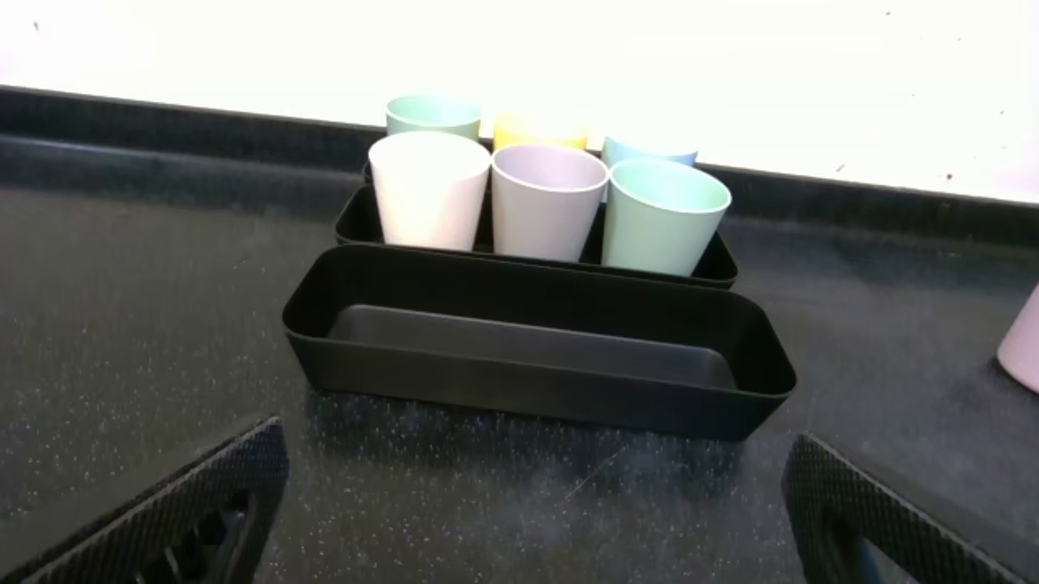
1. Figure out the length of the empty black tray at (536,344). In centimetres, please. Answer in JSON.
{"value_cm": 29}
